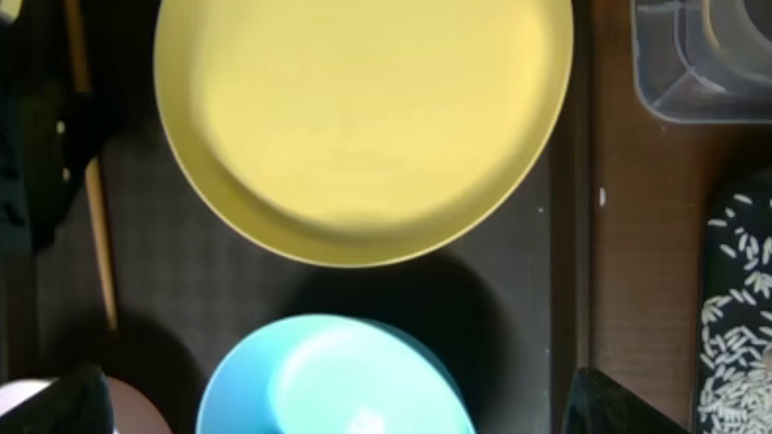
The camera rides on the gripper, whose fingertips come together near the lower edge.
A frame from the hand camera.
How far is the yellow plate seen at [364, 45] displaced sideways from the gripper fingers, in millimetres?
14 millimetres right.
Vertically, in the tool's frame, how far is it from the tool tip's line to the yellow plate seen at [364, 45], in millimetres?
13 millimetres up.
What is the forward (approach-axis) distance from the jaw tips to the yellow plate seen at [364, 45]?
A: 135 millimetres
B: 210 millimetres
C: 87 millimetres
B
